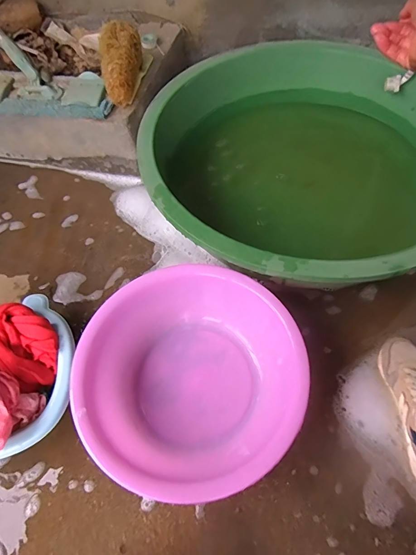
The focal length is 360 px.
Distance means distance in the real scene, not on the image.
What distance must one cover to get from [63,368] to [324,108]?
3.085 ft

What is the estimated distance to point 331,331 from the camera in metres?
0.73

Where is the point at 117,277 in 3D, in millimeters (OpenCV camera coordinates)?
(-212, -1, 830)

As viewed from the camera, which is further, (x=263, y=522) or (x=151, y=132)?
(x=151, y=132)

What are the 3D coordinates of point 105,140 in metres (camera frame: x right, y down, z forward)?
(-0.258, -0.343, 0.896)

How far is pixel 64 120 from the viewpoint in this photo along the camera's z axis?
0.86m

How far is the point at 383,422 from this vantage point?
62.8 cm

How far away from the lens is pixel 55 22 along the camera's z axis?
112.2cm

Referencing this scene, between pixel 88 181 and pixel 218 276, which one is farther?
pixel 88 181

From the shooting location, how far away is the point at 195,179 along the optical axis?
966mm

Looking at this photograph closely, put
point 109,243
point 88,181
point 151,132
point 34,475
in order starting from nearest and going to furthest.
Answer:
point 34,475
point 151,132
point 109,243
point 88,181

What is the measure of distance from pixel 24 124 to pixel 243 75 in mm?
601

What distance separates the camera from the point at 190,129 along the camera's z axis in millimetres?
973

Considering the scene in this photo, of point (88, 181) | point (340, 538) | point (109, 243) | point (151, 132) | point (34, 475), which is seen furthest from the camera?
point (88, 181)

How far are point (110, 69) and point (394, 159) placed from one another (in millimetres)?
726

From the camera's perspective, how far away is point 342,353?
0.71m

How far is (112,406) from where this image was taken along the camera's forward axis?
0.61 meters

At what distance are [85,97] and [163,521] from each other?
895 mm

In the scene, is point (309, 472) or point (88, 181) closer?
point (309, 472)

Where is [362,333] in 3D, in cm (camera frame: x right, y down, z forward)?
(31.8, 11.5, 73.2)

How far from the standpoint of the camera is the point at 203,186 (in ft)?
3.18

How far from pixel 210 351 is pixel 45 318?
0.33 meters

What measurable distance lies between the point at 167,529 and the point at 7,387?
34.7 centimetres
